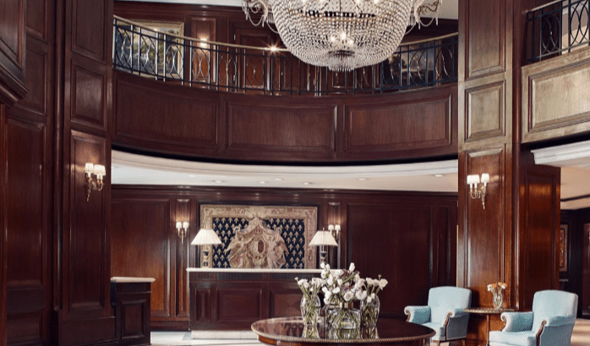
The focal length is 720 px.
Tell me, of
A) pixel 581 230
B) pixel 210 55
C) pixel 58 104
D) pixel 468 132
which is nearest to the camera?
pixel 58 104

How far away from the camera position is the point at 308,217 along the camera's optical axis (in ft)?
46.0

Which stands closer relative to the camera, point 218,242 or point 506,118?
point 506,118

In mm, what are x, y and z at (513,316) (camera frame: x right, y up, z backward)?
(2606, -1713, -8509)

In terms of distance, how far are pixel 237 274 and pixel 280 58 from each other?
428 cm

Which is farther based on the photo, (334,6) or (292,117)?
(292,117)

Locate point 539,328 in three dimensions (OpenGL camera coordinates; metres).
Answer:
(2.75, -1.75, -8.02)

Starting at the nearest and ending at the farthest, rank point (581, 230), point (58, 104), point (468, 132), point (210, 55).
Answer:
point (58, 104), point (468, 132), point (210, 55), point (581, 230)

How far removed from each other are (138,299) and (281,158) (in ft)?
10.4

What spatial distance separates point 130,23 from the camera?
10.1m

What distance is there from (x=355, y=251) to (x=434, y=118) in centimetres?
432

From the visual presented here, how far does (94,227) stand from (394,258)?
7.04 m

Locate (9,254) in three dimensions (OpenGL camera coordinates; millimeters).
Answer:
(-2946, -837, -7483)

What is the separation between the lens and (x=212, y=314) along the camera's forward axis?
1193 cm

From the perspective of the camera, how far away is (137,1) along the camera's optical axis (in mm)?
13932

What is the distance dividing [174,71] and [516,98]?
20.5ft

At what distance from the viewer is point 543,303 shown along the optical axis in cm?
861

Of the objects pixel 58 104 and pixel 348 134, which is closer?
pixel 58 104

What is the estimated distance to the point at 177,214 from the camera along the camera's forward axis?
1349cm

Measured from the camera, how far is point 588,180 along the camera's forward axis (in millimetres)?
12072

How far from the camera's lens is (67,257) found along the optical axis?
332 inches

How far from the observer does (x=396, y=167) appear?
36.9 feet

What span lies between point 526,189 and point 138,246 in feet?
24.0
